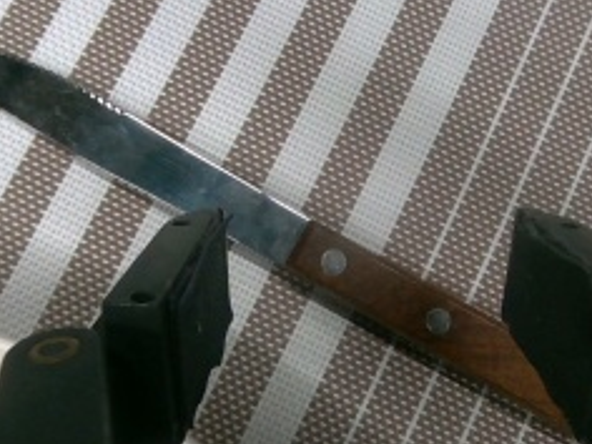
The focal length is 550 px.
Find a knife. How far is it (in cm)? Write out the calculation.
Position in the image: (425, 314)
Opposite edges: (243, 241), (269, 195)
Size in pixels = sqrt((269 - 243)^2 + (241 - 195)^2) = 53 px
True size: about 1.3 cm
Depth = focal length * true size / size in pixels = 550 * 1.3 / 53 = 13.5 cm
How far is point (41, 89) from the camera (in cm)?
13.4
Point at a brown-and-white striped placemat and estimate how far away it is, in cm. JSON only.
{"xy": [427, 79], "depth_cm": 14.1}
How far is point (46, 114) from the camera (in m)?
0.13
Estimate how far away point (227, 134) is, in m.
0.14
